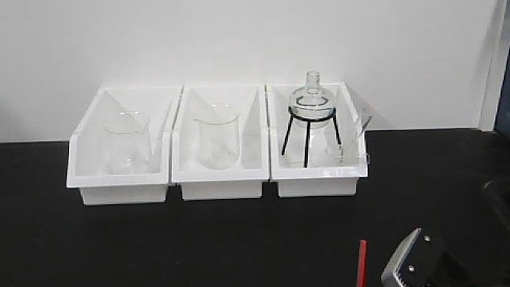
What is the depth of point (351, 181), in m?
0.838
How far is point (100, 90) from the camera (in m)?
0.985
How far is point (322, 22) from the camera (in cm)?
96.1
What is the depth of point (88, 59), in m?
0.963
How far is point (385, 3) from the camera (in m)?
0.948
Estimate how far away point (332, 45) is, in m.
0.981
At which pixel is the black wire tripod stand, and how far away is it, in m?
(310, 118), 0.868 m
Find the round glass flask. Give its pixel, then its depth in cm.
(314, 108), 90.2 cm
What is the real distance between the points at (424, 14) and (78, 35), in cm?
64.1
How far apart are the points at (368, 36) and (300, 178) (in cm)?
31.6
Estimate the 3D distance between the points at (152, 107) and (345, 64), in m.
0.380
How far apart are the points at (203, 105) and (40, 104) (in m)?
0.317
